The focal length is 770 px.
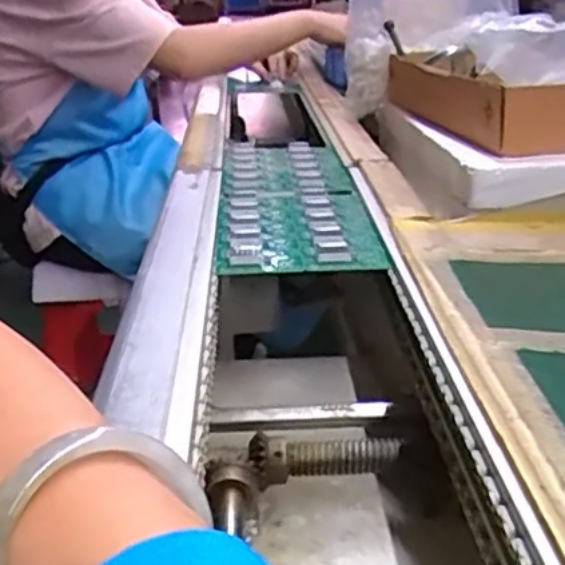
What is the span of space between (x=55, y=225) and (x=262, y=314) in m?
0.441

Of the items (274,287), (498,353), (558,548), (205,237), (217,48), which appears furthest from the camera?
(217,48)

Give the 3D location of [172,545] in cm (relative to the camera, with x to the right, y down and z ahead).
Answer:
(-2.6, 6.2, 18.2)

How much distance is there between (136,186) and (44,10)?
1.084ft

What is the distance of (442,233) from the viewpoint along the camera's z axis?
577 mm

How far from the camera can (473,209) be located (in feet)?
2.076

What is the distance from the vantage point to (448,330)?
1.397 feet

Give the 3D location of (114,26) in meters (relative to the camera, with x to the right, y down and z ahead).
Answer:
(-0.271, -0.413, 1.244)

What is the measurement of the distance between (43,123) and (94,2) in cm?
23.3

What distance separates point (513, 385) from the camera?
356 millimetres

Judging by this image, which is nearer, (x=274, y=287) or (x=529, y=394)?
(x=529, y=394)

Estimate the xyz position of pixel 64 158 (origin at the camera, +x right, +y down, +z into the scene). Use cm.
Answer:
(-39.2, -22.4, 139.1)

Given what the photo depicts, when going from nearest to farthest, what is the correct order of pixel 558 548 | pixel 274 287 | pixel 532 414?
pixel 558 548 < pixel 532 414 < pixel 274 287

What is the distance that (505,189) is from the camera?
0.621 meters

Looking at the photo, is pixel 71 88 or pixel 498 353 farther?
pixel 71 88

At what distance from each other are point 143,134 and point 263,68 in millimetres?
270

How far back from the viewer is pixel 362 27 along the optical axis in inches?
43.23

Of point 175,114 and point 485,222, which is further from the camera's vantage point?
point 175,114

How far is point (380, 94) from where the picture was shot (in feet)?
3.274

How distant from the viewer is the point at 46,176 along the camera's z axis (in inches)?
54.64

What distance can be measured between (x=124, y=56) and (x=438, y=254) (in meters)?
0.883

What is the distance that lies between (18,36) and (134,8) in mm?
252

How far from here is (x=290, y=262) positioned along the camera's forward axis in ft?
1.819
